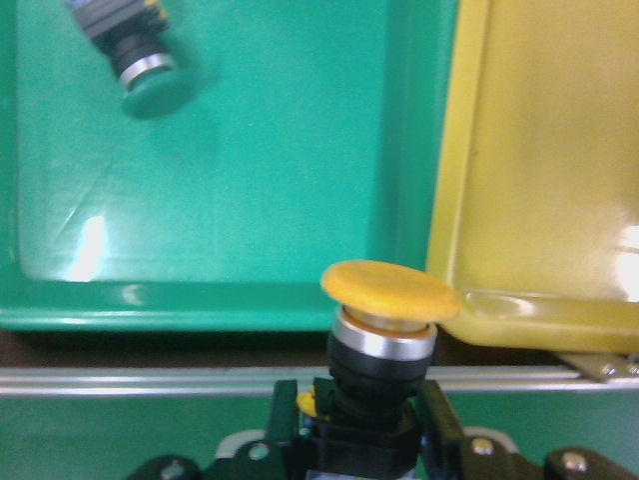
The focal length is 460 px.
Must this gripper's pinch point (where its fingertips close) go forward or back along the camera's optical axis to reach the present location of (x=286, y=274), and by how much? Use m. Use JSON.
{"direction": "forward", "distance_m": 0.118}

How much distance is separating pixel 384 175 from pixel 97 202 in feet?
0.550

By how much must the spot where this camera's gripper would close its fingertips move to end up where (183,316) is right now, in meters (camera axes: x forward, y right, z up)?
(0.101, -0.090, 0.015)

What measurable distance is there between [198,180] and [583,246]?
23.4 cm

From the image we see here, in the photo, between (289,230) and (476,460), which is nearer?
(476,460)

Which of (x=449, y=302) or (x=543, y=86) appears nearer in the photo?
(x=449, y=302)

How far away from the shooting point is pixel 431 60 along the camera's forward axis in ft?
0.846

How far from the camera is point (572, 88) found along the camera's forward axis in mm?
271

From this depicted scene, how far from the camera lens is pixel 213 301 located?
0.268 metres

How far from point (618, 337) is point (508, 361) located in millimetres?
69

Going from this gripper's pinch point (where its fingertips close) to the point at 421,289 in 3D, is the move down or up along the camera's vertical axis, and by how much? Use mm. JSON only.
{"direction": "up", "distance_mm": 44}

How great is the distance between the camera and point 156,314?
0.261 metres

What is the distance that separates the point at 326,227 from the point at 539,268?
0.130 metres

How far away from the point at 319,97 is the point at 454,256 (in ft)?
0.397

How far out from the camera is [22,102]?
0.841 feet

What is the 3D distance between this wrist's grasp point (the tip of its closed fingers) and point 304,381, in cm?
9.4

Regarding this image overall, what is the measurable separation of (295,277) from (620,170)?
8.11 inches

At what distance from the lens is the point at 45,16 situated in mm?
254

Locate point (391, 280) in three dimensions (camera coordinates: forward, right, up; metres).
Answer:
(0.136, 0.021, -0.012)

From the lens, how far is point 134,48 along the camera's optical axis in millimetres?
249

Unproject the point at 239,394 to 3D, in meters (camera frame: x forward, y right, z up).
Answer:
(0.244, -0.043, -0.081)

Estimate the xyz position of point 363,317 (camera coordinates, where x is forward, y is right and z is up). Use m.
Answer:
(0.123, 0.011, -0.020)

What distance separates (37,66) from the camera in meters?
0.256

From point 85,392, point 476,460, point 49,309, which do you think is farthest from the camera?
point 49,309

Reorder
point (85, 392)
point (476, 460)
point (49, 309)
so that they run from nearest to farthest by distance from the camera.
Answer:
point (476, 460) → point (85, 392) → point (49, 309)

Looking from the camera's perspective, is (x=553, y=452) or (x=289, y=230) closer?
(x=553, y=452)

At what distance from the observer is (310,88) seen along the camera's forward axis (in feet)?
0.884
